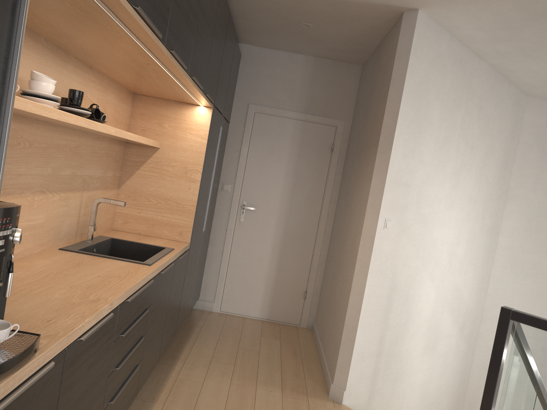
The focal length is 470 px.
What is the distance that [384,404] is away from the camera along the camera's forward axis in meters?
3.67

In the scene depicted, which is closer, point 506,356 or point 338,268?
point 506,356

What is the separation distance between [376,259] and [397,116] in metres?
0.97

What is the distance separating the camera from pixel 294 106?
15.5ft

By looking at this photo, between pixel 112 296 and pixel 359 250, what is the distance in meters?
1.83

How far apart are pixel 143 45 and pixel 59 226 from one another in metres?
1.26

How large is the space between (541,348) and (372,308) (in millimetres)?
1192

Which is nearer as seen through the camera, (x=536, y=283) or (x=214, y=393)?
(x=214, y=393)

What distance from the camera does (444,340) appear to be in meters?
4.27

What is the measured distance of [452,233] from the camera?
4017 mm

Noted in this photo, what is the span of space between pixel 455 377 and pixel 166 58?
4.07 meters

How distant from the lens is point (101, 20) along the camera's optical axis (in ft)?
5.42

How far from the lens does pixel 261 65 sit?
15.4 feet

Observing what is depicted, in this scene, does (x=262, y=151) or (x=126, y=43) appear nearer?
(x=126, y=43)

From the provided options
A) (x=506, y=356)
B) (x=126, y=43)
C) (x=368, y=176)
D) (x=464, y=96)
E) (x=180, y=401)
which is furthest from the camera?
(x=464, y=96)

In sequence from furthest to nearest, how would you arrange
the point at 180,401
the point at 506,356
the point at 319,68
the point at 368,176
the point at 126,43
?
the point at 319,68, the point at 368,176, the point at 180,401, the point at 506,356, the point at 126,43

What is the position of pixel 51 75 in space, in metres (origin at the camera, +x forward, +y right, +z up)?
(2.26, -1.06, 0.62)

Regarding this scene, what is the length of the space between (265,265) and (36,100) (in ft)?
10.8

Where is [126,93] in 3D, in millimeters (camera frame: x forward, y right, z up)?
(3334, -1036, 784)

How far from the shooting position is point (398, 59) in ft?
10.4

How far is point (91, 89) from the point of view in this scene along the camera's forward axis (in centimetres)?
274

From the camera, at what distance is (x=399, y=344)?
367 cm

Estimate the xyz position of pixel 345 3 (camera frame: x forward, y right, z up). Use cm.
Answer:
(323, 49, 137)
